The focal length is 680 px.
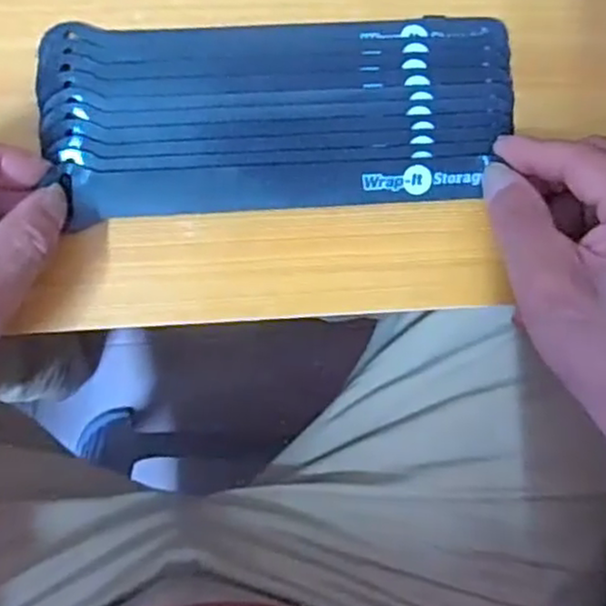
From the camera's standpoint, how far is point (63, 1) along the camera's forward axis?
27.9 centimetres

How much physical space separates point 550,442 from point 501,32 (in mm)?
214

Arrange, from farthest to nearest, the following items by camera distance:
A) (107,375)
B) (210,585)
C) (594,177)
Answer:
(107,375)
(210,585)
(594,177)

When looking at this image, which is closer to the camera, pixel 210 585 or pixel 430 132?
pixel 430 132

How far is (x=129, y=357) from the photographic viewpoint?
2.684 feet

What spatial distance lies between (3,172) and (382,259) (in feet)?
0.514

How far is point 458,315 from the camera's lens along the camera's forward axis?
386 millimetres

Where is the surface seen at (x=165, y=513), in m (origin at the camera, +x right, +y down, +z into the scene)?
(-0.078, 0.116, 0.429)

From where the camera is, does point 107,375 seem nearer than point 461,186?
No

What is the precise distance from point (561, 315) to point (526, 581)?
0.619 ft

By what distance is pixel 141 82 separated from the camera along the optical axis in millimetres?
277

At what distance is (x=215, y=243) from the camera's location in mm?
295

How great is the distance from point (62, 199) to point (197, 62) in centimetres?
8.0

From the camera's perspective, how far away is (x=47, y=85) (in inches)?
10.80

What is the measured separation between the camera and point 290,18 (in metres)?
0.285

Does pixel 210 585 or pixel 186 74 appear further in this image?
pixel 210 585

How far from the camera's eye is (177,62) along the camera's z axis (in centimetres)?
28.1

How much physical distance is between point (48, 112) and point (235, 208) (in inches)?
3.38

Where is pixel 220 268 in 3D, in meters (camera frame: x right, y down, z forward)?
(-0.035, -0.018, 0.298)

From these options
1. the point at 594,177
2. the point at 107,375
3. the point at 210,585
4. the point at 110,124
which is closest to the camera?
the point at 594,177

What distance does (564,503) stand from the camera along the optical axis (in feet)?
1.230

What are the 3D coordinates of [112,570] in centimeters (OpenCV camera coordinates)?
(-10.1, 13.7, 40.4)

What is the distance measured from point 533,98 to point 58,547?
1.140 ft
